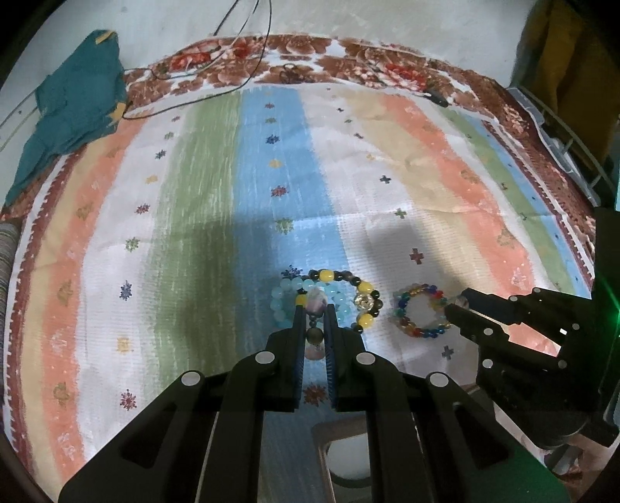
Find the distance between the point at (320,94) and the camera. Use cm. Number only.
44.5

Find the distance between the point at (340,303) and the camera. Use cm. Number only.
22.5

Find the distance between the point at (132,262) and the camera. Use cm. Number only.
21.6

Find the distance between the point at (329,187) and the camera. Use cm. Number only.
29.6

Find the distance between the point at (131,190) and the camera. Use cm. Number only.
26.7

